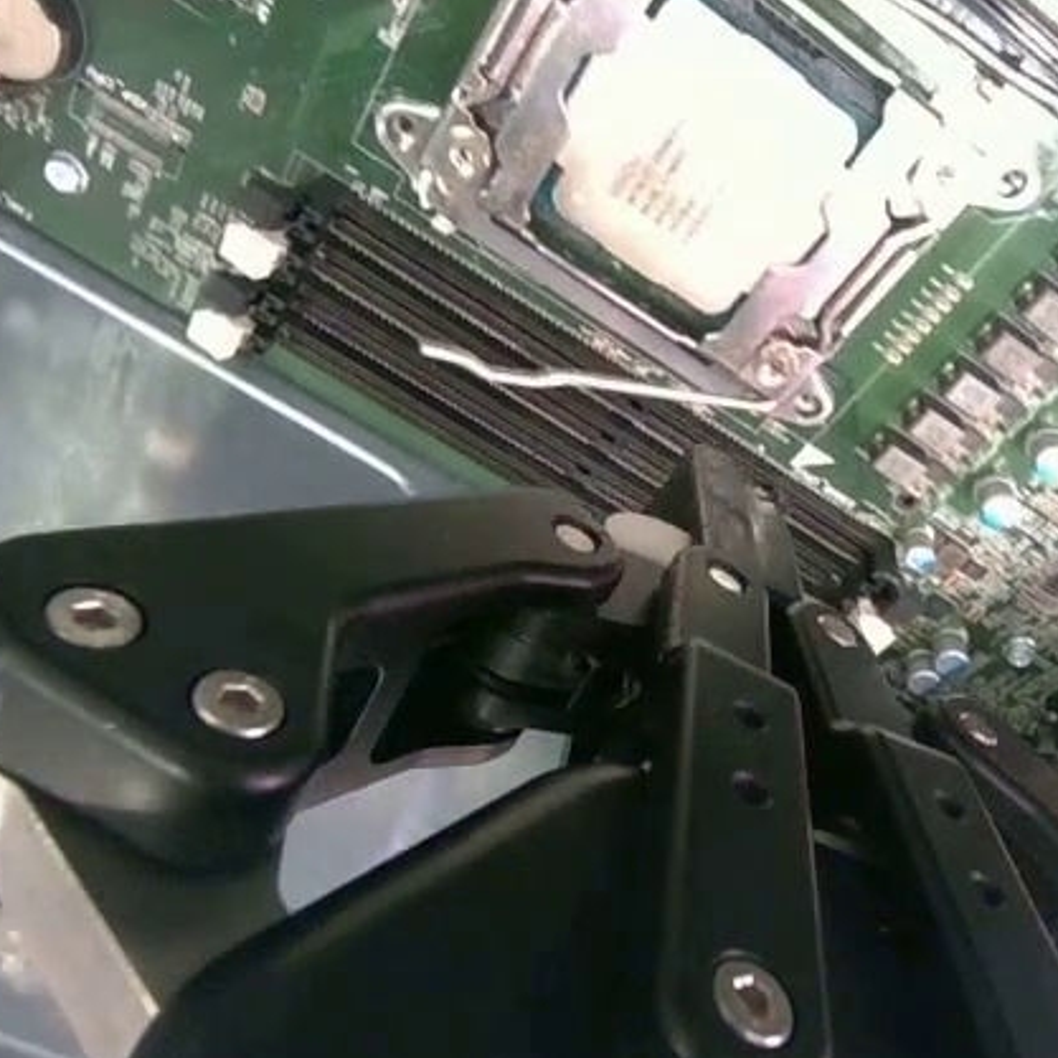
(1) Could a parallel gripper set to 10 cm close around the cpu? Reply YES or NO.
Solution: YES
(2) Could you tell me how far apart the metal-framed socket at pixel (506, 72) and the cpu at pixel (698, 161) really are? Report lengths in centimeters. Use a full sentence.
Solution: The cpu lies at a distance from the metal-framed socket of about 3.6 cm.
